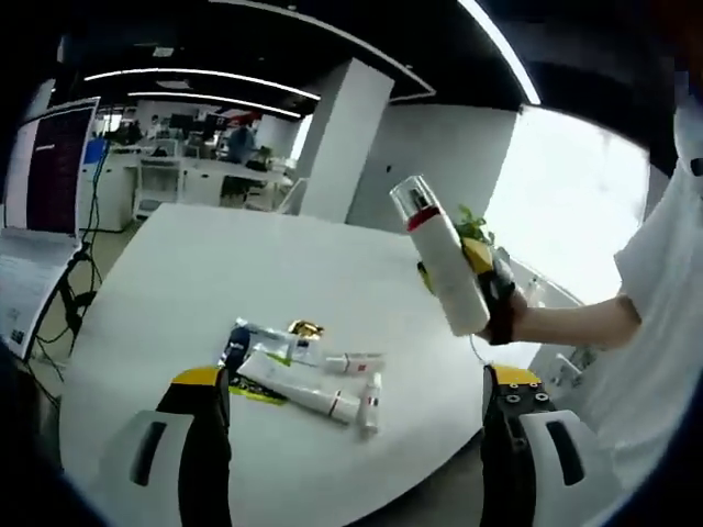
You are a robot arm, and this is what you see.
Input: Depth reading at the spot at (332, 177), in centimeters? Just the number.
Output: 288
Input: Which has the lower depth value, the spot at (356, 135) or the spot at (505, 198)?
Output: spot at (505, 198)
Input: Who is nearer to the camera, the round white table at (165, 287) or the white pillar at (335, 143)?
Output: round white table
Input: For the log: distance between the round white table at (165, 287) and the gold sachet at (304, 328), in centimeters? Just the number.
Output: 34
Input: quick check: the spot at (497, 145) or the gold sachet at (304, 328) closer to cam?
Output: gold sachet at (304, 328)
